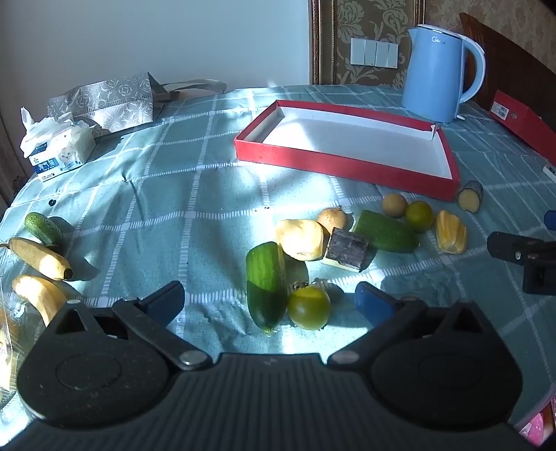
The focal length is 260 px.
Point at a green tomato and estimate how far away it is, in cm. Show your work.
Pixel: (309, 307)
Edge pixels: (304, 329), (315, 285)
Apparent size = sqrt((315 - 304)^2 + (329 - 285)^2) = 45 px
Actual size: about 3.3 cm
Distance from the camera = focal length * actual size / apparent size = 260 * 3.3 / 45 = 19.1 cm
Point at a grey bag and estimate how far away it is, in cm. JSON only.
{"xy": [104, 101], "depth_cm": 44.8}
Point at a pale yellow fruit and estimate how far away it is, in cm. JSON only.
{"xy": [300, 239], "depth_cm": 22.8}
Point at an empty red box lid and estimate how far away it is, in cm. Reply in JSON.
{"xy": [302, 156], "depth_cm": 32.3}
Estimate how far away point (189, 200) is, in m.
0.306
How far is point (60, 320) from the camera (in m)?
0.064
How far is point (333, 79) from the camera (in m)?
0.700
